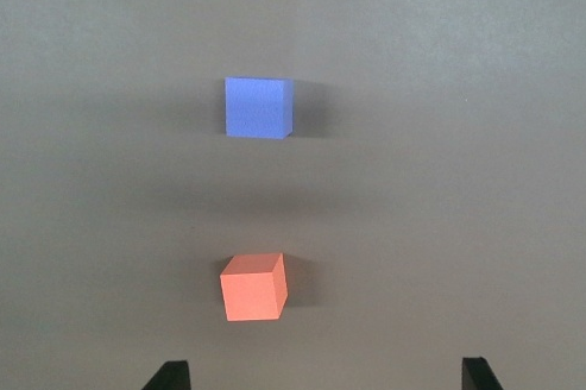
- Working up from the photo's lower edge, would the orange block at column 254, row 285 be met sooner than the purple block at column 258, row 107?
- yes
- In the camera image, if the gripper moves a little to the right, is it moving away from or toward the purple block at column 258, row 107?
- away from
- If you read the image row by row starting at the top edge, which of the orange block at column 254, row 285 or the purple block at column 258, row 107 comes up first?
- the purple block
